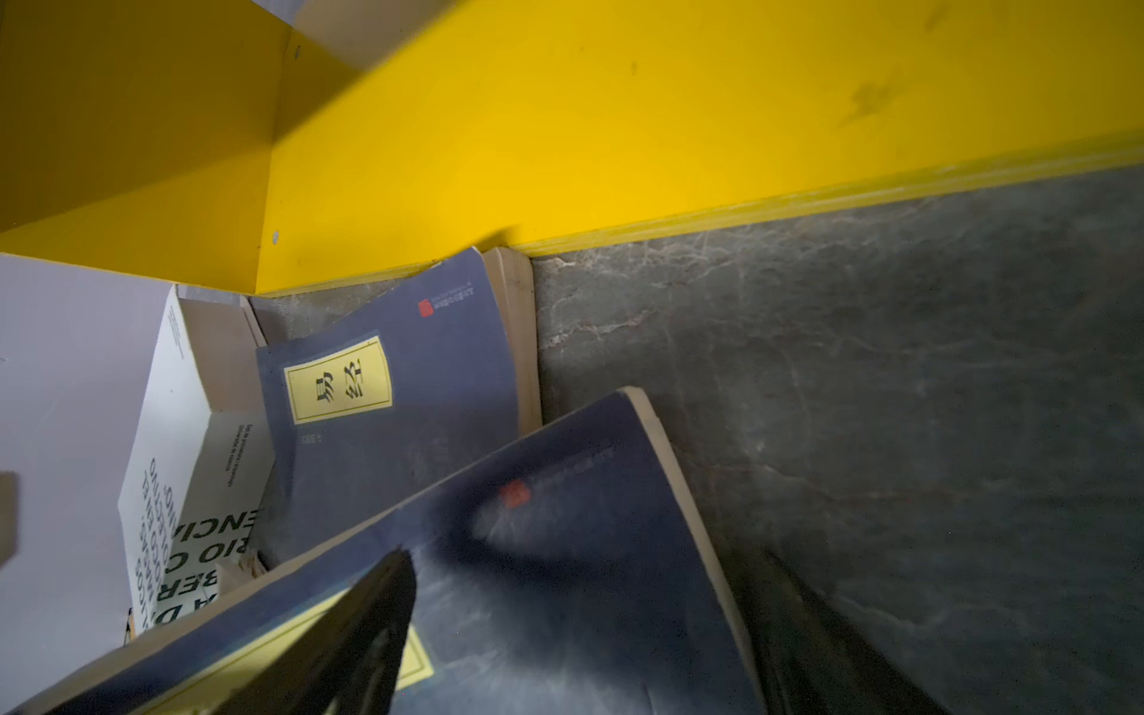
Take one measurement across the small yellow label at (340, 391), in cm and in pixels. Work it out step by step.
Actual size ≈ 2.9 cm
Opposite edges: (333, 353), (344, 414)
Size in the image = √((344 - 333)² + (414 - 353)²) = 62 px
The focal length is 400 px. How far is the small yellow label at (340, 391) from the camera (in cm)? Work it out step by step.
Depth = focal length × actual size / size in the image = 400 × 2.9 / 62 = 18.7 cm
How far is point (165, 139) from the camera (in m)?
0.249
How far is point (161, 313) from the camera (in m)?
0.501
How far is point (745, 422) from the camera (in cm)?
10.1
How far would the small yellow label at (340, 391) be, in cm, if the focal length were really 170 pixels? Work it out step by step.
Depth = focal length × actual size / size in the image = 170 × 2.9 / 62 = 8.0 cm
